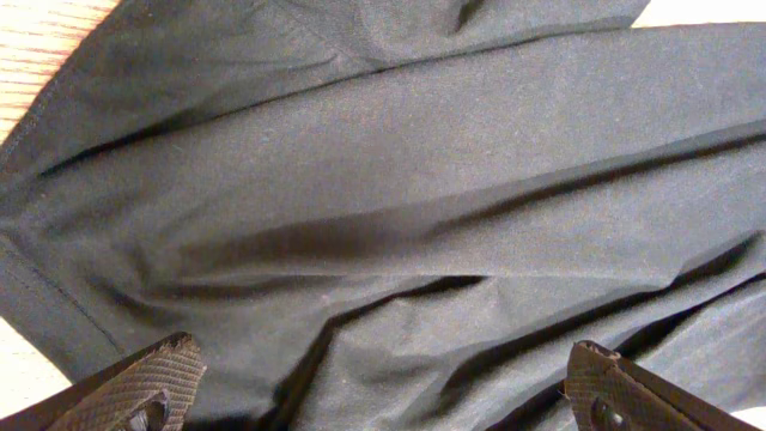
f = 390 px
from the fingertips, is the wrinkled black cloth at (383,180) under 7 centimeters away
a) Yes
b) No
Answer:
b) No
